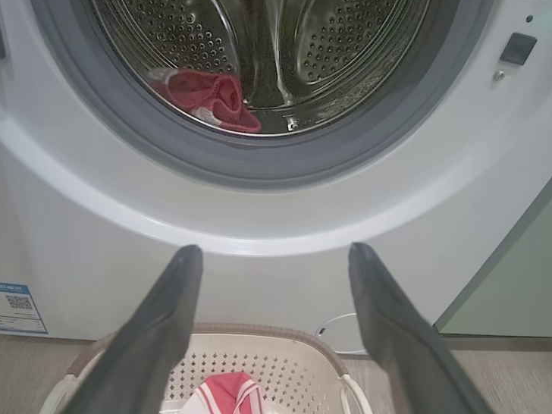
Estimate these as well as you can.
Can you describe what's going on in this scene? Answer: A gripper with two dark fingers is facing the open front of a white washing machine. A red and white cloth item lies inside the metal drum, and another red and white item sits in a light-coloured laundry basket on the floor below.
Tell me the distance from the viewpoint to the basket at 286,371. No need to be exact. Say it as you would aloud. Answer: four hundred eighty-three millimetres
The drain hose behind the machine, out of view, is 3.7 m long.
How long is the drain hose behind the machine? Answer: The drain hose is 3.7 m long.
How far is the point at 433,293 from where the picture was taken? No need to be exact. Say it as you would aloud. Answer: four hundred eighty-six millimetres
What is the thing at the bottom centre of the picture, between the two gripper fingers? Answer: A light-coloured laundry basket.
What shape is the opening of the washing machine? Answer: Round.
